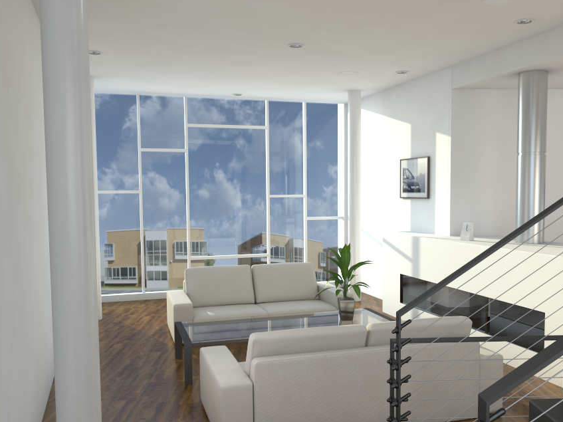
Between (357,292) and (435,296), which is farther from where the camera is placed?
(435,296)

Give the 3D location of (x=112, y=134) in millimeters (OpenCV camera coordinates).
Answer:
(-1948, -880, 6940)

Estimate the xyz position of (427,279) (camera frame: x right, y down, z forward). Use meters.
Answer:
(1.32, 0.62, 5.26)

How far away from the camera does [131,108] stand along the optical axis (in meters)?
7.00

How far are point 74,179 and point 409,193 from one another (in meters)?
4.63

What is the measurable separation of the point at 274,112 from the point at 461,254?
139 inches

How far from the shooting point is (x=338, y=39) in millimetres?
4459

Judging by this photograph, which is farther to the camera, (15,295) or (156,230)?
(156,230)

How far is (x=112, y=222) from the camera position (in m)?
6.96

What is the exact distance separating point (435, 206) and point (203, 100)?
3151 millimetres

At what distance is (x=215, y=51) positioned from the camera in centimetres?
484

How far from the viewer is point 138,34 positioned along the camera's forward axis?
4326 mm

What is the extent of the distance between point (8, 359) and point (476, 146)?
4.39 metres

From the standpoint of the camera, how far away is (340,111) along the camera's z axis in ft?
25.4

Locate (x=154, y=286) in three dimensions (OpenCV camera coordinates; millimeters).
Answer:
(-1524, 905, 7119)

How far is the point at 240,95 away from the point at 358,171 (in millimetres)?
1645

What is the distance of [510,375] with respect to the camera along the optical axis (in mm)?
1217

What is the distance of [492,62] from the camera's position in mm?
4829

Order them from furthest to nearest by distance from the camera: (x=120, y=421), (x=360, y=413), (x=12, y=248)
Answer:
(x=120, y=421), (x=360, y=413), (x=12, y=248)

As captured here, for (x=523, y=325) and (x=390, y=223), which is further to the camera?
(x=390, y=223)

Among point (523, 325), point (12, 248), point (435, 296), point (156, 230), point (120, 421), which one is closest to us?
point (12, 248)

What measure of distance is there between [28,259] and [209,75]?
3288 millimetres

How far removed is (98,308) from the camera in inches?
234
